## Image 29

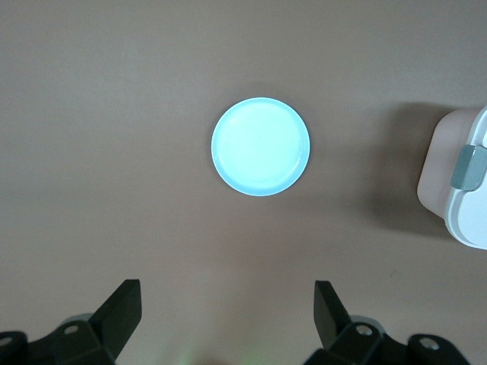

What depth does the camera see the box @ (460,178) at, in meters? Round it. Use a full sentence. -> From where the picture was taken, the box @ (460,178) is about 0.43 metres away.
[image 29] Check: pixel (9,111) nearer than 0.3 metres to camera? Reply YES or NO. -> NO
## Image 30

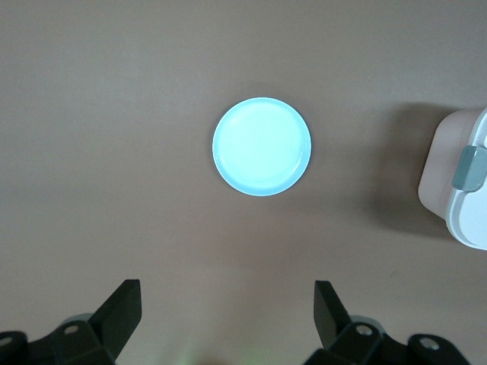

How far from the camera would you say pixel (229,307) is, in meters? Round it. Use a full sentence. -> The distance between the camera and pixel (229,307) comes out to 0.65 metres.
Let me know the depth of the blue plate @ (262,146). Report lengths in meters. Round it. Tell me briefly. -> The blue plate @ (262,146) is at a depth of 0.57 metres.
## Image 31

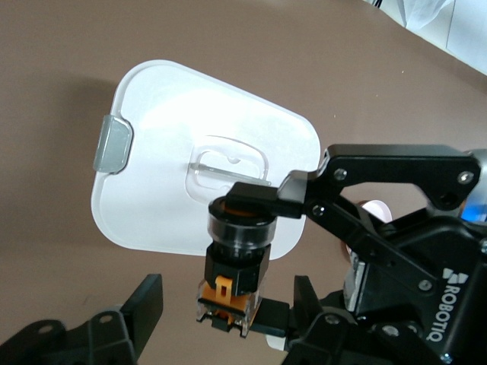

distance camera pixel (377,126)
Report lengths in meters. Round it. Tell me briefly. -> Pixel (377,126) sits 0.78 metres from the camera.
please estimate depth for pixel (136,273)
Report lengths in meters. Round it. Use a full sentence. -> Seen from the camera, pixel (136,273) lies at a depth of 0.51 metres.
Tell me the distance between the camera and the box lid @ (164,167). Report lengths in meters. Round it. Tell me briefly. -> The box lid @ (164,167) sits 0.36 metres from the camera.
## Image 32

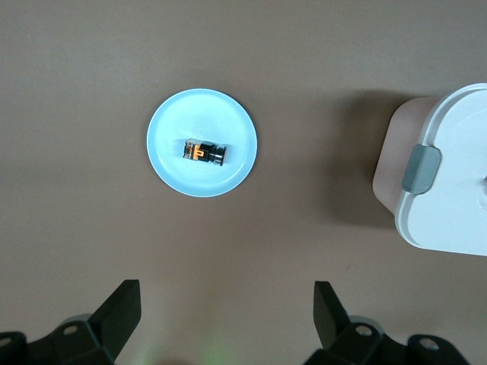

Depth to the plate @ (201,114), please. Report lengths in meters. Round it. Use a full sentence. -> The camera sees the plate @ (201,114) at a depth of 0.49 metres.
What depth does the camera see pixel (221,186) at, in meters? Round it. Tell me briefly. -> Pixel (221,186) is at a depth of 0.53 metres.
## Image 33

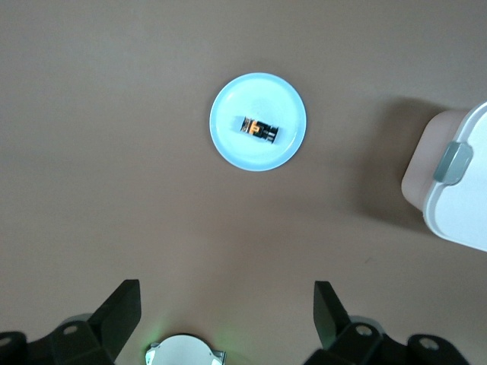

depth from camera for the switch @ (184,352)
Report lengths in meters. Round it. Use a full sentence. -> The distance from the camera to the switch @ (184,352) is 0.69 metres.
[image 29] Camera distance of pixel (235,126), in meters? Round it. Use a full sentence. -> The distance between the camera and pixel (235,126) comes out to 0.56 metres.
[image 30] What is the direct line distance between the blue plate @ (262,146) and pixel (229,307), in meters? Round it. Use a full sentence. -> The distance from the blue plate @ (262,146) to pixel (229,307) is 0.36 metres.
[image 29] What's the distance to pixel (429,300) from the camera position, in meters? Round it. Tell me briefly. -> The camera is separated from pixel (429,300) by 0.64 metres.
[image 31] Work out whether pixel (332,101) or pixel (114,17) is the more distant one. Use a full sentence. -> Of pixel (332,101) and pixel (114,17), the one farther from the camera is pixel (332,101).
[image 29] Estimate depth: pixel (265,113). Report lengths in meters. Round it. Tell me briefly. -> Along the camera's viewing axis, pixel (265,113) is 0.55 metres out.
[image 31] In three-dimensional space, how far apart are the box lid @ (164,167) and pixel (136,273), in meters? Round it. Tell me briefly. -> Straight-line distance, the box lid @ (164,167) to pixel (136,273): 0.25 metres.
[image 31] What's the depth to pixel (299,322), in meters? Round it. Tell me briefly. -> The camera sees pixel (299,322) at a depth of 0.14 metres.
